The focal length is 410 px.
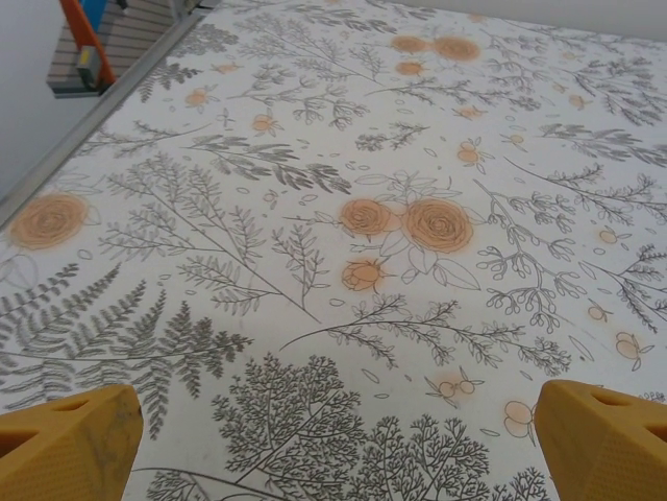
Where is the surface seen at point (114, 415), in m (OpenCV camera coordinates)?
(-0.045, 0.034, 0.085)

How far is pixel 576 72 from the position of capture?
1.094ft

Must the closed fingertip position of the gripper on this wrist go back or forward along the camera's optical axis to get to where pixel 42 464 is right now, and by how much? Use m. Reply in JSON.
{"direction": "back", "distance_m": 0.029}

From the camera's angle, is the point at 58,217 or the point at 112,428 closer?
the point at 112,428

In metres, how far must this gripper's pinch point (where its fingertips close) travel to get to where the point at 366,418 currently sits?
0.09

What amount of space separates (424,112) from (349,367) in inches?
7.82

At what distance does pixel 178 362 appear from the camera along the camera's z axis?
18.1 centimetres

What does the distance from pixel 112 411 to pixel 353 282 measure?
0.455ft

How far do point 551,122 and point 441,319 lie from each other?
189mm

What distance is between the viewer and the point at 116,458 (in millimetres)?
85

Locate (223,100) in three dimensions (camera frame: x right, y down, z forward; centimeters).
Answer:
(-7.7, -10.9, 29.7)

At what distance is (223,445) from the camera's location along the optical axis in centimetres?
16.2

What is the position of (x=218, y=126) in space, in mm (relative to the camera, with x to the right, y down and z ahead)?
(-76, -84, 279)

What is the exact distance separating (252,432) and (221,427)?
13 mm

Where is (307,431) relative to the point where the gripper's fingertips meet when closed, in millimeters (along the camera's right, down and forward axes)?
(-10, 39, 73)

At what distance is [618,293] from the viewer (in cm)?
20.9

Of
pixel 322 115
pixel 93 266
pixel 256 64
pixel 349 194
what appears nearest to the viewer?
pixel 93 266

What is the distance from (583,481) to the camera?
0.256 feet

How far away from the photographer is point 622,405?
0.08m

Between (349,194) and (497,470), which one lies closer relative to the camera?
(497,470)

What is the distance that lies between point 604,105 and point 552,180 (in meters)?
0.10

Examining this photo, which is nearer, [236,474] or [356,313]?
[236,474]

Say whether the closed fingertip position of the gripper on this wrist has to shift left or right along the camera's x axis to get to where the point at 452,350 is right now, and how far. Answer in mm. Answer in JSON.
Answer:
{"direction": "right", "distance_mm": 55}

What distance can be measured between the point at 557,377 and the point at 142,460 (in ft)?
0.58

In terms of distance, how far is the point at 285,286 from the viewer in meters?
0.21

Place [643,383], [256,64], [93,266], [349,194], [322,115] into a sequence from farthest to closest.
[256,64] > [322,115] > [349,194] > [93,266] > [643,383]

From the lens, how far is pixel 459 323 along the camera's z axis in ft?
0.65
